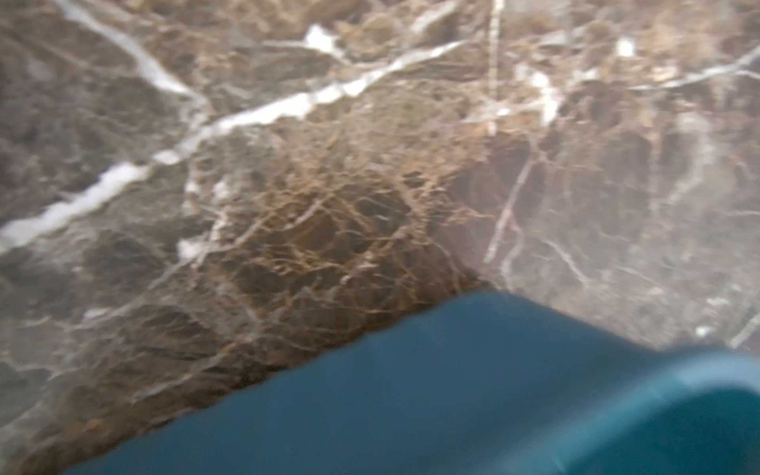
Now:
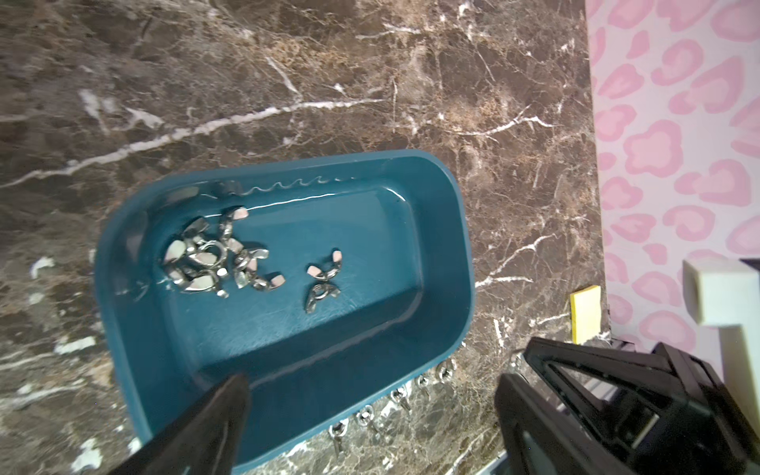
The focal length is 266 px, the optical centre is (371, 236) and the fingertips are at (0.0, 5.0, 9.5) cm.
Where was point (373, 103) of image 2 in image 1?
[431, 62]
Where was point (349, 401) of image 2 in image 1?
out of view
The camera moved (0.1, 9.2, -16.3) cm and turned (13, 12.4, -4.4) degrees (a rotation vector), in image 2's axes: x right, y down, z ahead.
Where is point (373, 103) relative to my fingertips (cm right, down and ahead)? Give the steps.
Match in image 1: (431, 62)
Lens distortion: small, but non-square pixels can throw off triangulation
Depth by eye ≈ 26.6 cm
Right of the camera ≈ 0.2 cm
Down from the camera ≈ -12.5 cm
Offset = (right, down, depth) − fingertips = (0.2, -12.5, 26.6) − (0.0, 5.0, 9.5) = (0.2, -17.5, 17.1) cm
Between the fingers? no
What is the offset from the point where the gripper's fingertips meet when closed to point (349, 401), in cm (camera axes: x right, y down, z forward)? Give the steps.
Match in image 1: out of view, so can't triangulate
Depth by eye ≈ 19.8 cm
Right of the camera ≈ -1.6 cm
Down from the camera ≈ 11.5 cm
Offset = (right, down, depth) − fingertips = (-1.6, 11.5, 19.8) − (0.0, 5.0, 9.5) = (-1.6, 6.5, 10.3) cm
Between the fingers? no
